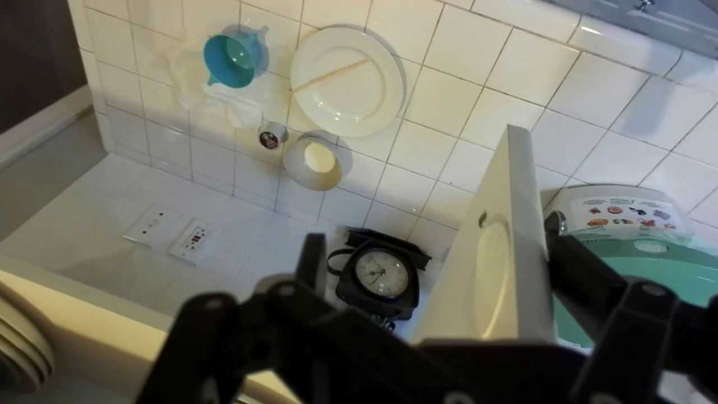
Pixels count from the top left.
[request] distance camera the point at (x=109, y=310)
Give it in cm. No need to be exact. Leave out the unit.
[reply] 49
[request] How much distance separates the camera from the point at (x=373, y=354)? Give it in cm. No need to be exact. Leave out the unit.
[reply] 8
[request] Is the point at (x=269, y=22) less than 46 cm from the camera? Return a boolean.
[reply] False
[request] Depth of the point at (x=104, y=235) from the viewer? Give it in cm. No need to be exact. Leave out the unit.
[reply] 87
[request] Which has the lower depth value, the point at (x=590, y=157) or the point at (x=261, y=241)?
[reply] point at (x=590, y=157)
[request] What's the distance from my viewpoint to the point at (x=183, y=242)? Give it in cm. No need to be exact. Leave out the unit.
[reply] 91
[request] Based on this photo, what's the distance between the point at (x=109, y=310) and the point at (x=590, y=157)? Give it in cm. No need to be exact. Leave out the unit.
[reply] 78
